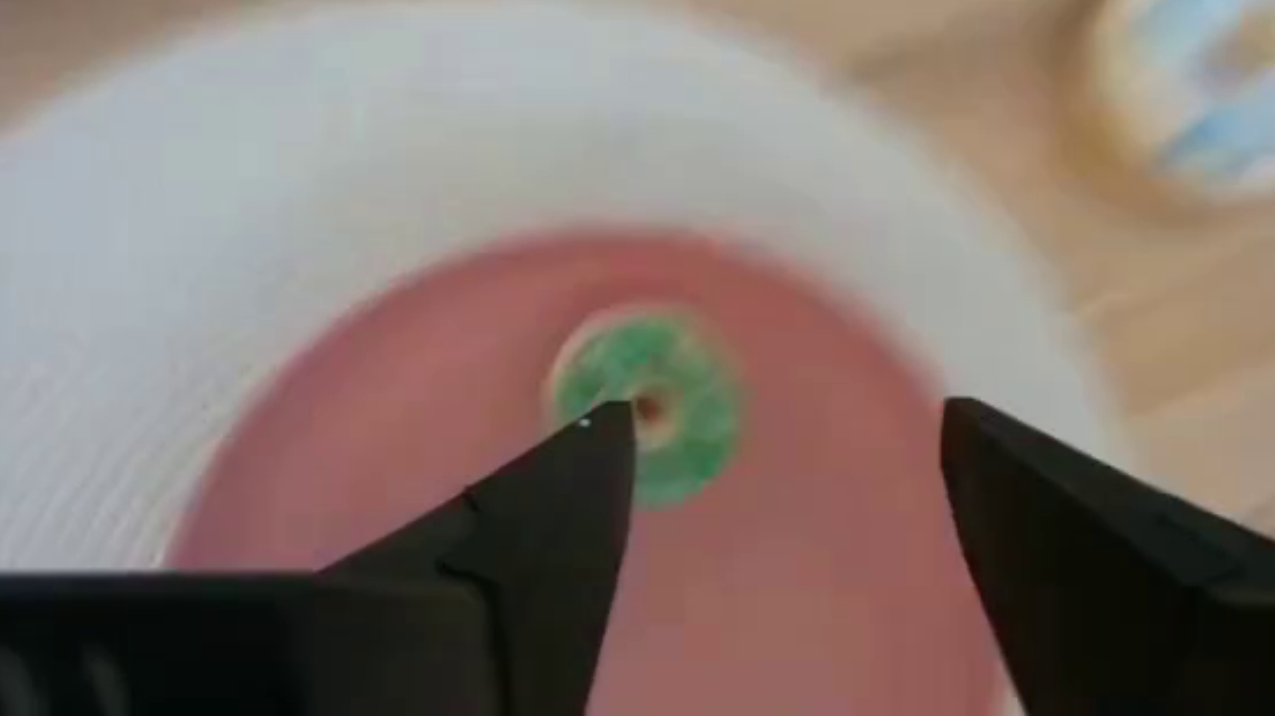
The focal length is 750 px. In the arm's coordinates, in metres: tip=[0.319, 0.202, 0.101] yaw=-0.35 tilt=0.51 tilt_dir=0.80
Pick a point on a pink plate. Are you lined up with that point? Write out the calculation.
Pink plate: pixel (796, 612)
Spot straight below the gripper: (697, 418)
Offset right in the picture ≈ 0.029 m
Offset up in the picture ≈ -0.053 m
Picture right, in the arm's axes = (cos(yaw), sin(yaw)) = (cos(-0.35), sin(-0.35)) = (0.939, -0.343)
Picture up, in the arm's axes = (-sin(yaw), cos(yaw)) = (0.343, 0.939)
Move = offset right * picture right + offset up * picture up = 0.029 * (0.939, -0.343) + (-0.053) * (0.343, 0.939) = (0.009, -0.060) m
New position = tip + move = (0.319, 0.202) + (0.009, -0.060) = (0.328, 0.142) m
Distance to move = sqrt(0.009^2 + (-0.060)^2) = 0.061 m
Lined up (within 0.02 m)? 0.061 >= 0.02, so no
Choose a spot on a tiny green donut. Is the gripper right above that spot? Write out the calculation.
Tiny green donut: pixel (640, 358)
Spot straight below the gripper: (697, 418)
Offset right in the picture ≈ -0.015 m
Offset up in the picture ≈ 0.015 m
Picture right, in the arm's axes = (cos(yaw), sin(yaw)) = (cos(-0.35), sin(-0.35)) = (0.939, -0.343)
Picture up, in the arm's axes = (-sin(yaw), cos(yaw)) = (0.343, 0.939)
Move = offset right * picture right + offset up * picture up = -0.015 * (0.939, -0.343) + 0.015 * (0.343, 0.939) = (-0.009, 0.019) m
New position = tip + move = (0.319, 0.202) + (-0.009, 0.019) = (0.310, 0.221) m
Distance to move = sqrt((-0.009)^2 + 0.019^2) = 0.021 m
Lined up (within 0.02 m)? 0.021 >= 0.02, so no
